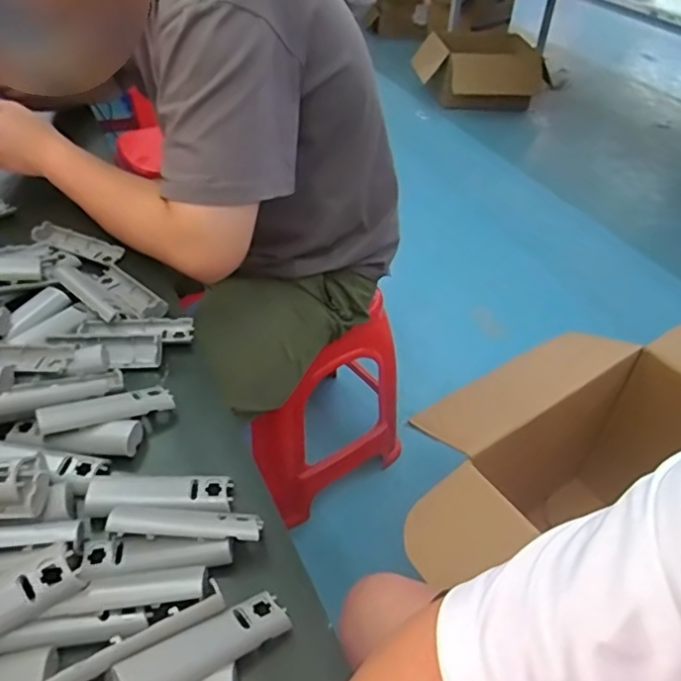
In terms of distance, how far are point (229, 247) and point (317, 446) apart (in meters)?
0.941

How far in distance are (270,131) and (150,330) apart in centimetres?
27.9

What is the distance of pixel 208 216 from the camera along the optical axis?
0.656 m

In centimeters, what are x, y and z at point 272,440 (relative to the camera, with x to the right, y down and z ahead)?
(-14.0, 20.9, 121.0)

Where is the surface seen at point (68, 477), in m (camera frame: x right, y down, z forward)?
(-0.209, 0.106, 0.458)

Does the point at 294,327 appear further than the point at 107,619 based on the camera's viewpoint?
Yes

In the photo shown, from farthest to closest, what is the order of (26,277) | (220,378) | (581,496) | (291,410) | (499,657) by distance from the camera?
1. (581,496)
2. (291,410)
3. (220,378)
4. (26,277)
5. (499,657)

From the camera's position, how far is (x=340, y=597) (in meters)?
1.354

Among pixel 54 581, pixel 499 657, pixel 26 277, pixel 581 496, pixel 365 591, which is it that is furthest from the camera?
pixel 581 496

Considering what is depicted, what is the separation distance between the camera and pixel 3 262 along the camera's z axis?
0.629 meters

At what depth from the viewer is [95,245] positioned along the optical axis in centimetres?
71.8

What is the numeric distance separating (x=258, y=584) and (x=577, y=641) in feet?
0.773

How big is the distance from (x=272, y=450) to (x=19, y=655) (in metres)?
0.854

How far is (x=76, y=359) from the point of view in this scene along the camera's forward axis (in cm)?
54.9

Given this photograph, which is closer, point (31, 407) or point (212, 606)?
point (212, 606)

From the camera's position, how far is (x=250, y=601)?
1.269 feet

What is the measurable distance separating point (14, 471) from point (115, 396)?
0.108m

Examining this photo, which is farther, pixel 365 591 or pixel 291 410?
pixel 291 410

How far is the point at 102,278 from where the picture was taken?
0.677 meters

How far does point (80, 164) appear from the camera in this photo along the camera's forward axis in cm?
73.0

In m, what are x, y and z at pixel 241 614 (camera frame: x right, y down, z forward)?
(-0.064, 0.178, 0.378)

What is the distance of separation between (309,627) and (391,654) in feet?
0.359

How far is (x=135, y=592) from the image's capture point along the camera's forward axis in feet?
1.253
